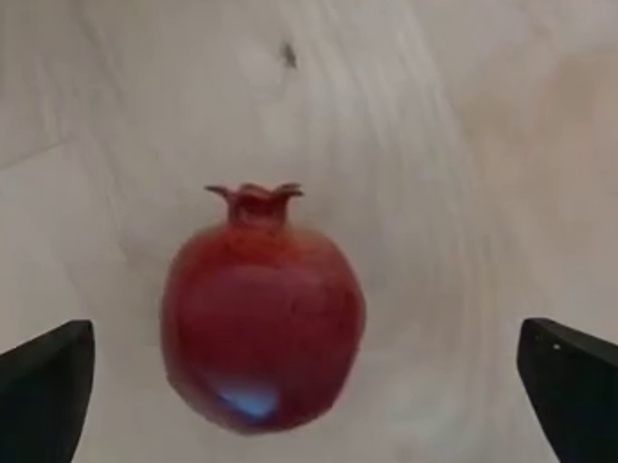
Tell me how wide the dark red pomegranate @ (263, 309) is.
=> 1.7in
